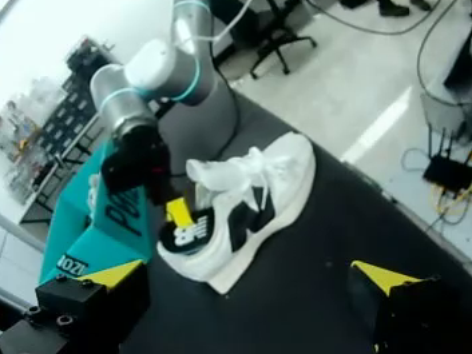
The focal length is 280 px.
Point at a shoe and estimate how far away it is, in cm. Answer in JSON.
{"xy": [256, 191], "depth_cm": 39.9}
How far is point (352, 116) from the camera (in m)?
1.578
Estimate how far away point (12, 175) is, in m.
2.689
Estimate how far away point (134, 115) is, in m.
0.449
